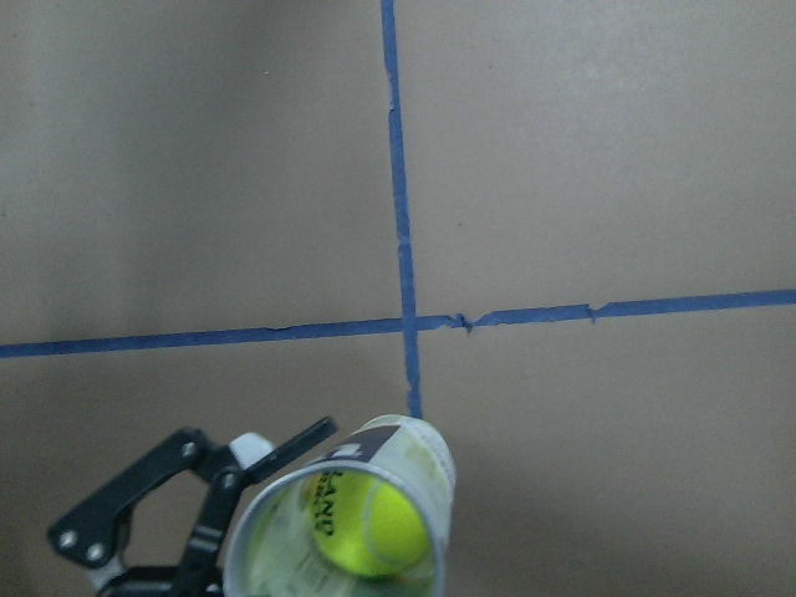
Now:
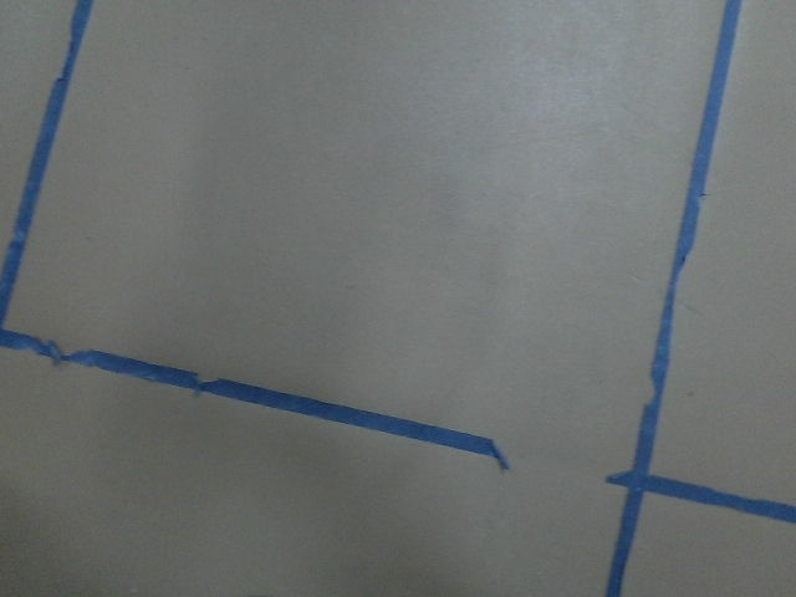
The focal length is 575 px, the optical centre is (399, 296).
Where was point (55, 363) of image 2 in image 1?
[469, 330]
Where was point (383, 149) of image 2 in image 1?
[677, 76]
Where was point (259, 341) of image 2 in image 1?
[630, 262]
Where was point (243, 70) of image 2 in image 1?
[536, 53]
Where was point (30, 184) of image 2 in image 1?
[398, 197]
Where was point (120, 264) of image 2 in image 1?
[492, 236]
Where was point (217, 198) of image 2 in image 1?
[552, 160]
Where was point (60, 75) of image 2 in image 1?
[391, 106]
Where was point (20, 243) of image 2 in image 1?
[406, 245]
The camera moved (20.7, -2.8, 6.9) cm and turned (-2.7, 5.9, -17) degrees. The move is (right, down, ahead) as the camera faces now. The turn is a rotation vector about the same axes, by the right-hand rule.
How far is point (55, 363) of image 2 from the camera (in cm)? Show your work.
Match in image 1: (469, 330)
Lens distortion: small
With the camera's turn undone = (469, 330) rotated by (2.7, -5.9, 17) degrees = (401, 313)
Disparity in x = 401 - 55 = 346 px
Pixels from centre = 401 - 399 = 2 px
Depth = (focal length * move right - pixels from centre * move ahead) / disparity = (575 * 20.7 - 2 * 6.9) / 346 = (11902.5 - 13.8) / 346 = 11888.7 / 346 = 34.4 cm
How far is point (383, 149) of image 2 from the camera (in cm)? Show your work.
Match in image 1: (677, 76)
Lens distortion: small
With the camera's turn undone = (677, 76) rotated by (2.7, -5.9, 17) degrees = (665, 136)
Disparity in x = 665 - 383 = 282 px
Pixels from centre = 665 - 399 = 266 px
Depth = (focal length * move right - pixels from centre * move ahead) / disparity = (575 * 20.7 - 266 * 6.9) / 282 = (11902.5 - 1835.4) / 282 = 10067.1 / 282 = 35.7 cm
